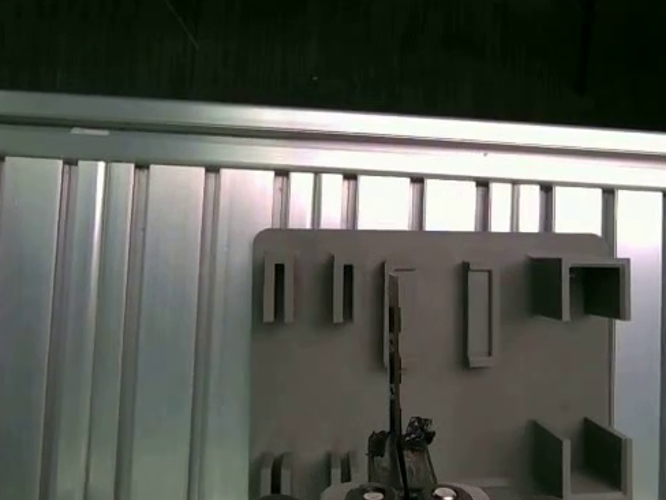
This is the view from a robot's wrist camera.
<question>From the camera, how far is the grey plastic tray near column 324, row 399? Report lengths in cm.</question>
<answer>30.6 centimeters</answer>
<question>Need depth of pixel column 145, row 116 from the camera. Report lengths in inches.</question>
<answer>12.1 inches</answer>
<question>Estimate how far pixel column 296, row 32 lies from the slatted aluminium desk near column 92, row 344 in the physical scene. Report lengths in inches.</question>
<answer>38.1 inches</answer>
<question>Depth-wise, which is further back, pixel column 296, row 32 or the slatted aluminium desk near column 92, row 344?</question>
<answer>Pixel column 296, row 32</answer>
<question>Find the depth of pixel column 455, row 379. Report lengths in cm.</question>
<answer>30.9 centimeters</answer>
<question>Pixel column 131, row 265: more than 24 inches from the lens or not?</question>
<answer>No</answer>
